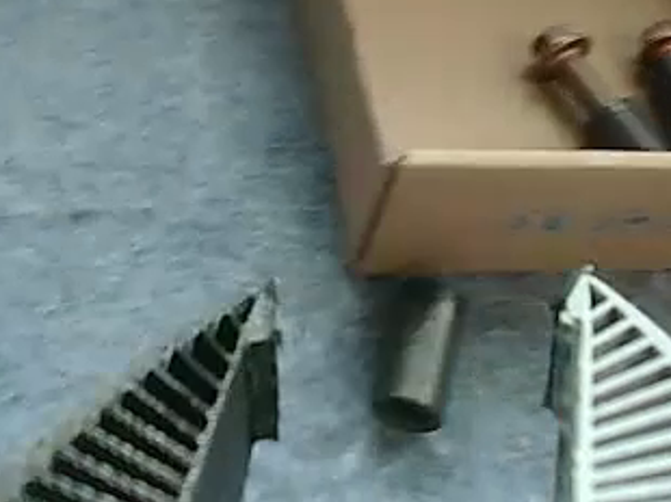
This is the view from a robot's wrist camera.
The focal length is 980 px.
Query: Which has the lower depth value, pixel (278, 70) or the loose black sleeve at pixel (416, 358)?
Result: The loose black sleeve at pixel (416, 358).
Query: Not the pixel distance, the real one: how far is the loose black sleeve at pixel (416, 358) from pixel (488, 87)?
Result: 102 millimeters.
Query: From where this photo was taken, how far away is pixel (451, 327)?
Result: 241 millimeters.
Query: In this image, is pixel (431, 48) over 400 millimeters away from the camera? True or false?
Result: False.
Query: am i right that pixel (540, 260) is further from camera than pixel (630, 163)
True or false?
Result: True.
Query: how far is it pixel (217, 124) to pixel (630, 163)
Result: 117 millimeters.
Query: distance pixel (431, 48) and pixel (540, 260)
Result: 81 millimeters.
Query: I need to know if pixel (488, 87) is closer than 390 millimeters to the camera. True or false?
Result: True.
